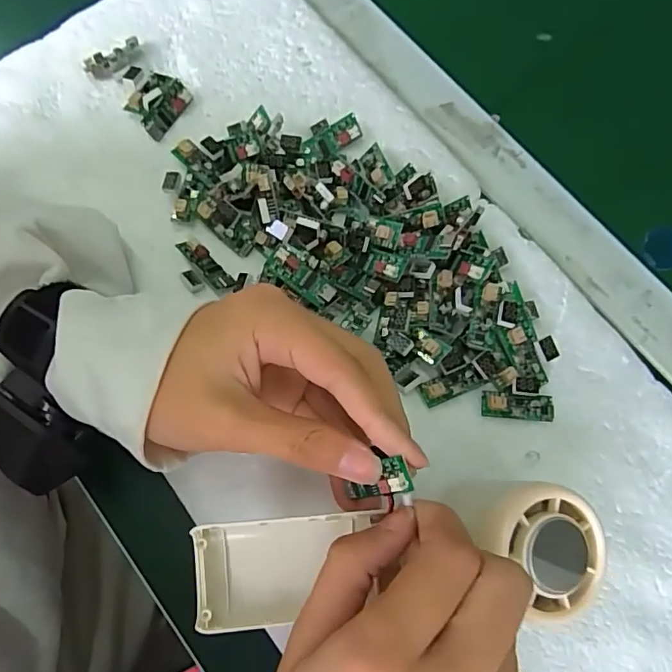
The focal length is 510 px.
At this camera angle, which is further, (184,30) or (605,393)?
(184,30)

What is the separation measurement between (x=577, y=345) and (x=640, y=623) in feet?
0.480

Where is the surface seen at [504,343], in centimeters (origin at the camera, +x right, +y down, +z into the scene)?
(9.0, 0.7, 27.7)

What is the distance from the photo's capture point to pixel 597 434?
0.274m

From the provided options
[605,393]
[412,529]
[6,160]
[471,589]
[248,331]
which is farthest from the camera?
[6,160]

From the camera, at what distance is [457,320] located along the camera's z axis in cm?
28.6

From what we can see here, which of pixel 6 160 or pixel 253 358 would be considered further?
pixel 6 160

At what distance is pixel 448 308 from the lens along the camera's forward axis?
276 mm

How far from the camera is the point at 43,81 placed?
35.5 centimetres

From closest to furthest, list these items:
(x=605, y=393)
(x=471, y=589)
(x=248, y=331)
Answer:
(x=471, y=589)
(x=248, y=331)
(x=605, y=393)

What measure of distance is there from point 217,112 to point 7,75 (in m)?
0.143

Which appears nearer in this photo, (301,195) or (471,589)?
(471,589)

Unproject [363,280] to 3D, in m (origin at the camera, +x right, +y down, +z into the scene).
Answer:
(0.015, -0.027, 0.292)

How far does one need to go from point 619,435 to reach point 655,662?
0.371 ft

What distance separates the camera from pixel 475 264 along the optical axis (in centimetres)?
28.5

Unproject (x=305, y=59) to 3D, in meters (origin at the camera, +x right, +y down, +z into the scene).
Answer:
(-0.021, -0.175, 0.365)

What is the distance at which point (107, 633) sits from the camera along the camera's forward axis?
347 mm

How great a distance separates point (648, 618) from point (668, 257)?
0.692 feet

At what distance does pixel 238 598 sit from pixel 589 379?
8.58 inches

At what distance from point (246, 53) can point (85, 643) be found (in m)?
0.428

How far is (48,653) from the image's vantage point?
0.291m

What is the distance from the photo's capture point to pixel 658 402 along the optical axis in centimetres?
28.2

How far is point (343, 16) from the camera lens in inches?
15.57
